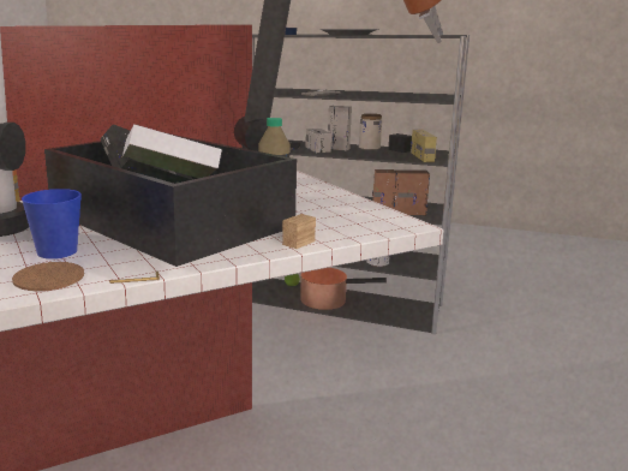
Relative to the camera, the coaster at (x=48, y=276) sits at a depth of 0.82 metres.
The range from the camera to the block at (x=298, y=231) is 0.96 metres.
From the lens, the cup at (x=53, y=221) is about 0.87 metres away.
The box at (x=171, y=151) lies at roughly 0.99 metres from the camera.
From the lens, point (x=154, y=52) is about 1.47 metres away.
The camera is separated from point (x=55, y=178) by 1.06 metres.
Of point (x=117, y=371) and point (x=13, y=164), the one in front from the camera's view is point (x=13, y=164).
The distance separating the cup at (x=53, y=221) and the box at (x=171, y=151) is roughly 0.23 metres.
